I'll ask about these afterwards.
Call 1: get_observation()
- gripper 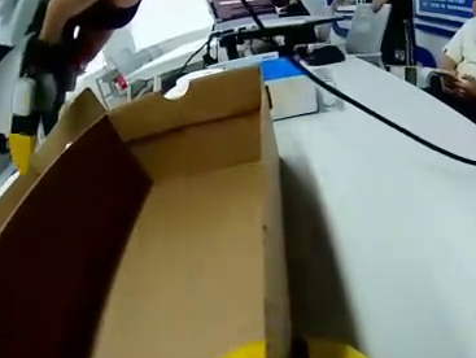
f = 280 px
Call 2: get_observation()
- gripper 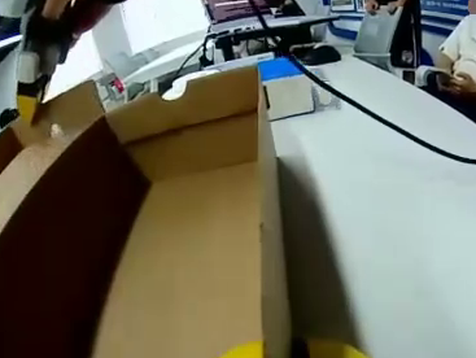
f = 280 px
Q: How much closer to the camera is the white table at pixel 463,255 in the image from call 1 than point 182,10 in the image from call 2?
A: 144.8 in.
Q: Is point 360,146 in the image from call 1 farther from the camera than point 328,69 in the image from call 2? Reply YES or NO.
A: NO.
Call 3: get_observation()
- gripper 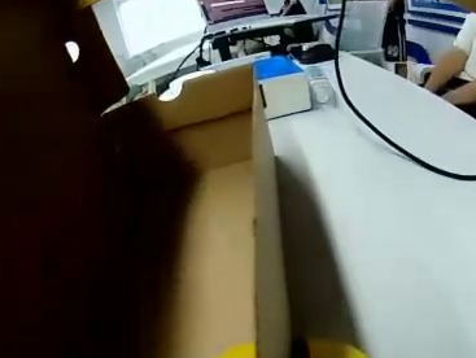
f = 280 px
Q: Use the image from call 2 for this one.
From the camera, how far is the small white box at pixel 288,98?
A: ~12.7 in.
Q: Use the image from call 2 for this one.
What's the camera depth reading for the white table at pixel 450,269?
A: ~4.5 in.
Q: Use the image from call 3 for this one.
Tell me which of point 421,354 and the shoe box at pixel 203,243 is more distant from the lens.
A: The shoe box at pixel 203,243.
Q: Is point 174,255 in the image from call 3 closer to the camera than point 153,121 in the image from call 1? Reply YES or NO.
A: YES.
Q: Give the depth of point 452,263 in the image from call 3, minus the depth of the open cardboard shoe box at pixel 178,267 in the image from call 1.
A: -2.7 in.
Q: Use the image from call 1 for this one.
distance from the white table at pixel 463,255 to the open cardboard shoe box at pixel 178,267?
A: ~7.6 in.
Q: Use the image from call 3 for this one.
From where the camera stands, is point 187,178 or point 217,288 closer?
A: Point 217,288.
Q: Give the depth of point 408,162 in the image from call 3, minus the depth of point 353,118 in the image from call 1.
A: -4.0 in.
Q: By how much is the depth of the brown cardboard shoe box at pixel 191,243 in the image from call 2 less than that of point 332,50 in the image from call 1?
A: 15.0 in.
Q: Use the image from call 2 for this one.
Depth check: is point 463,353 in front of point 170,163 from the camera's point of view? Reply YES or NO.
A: YES.
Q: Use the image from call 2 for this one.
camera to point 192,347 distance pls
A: ~5.0 in.
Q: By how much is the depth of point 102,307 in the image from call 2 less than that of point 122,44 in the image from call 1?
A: 115.2 in.
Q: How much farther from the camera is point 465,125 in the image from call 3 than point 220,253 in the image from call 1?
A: 1.6 in.
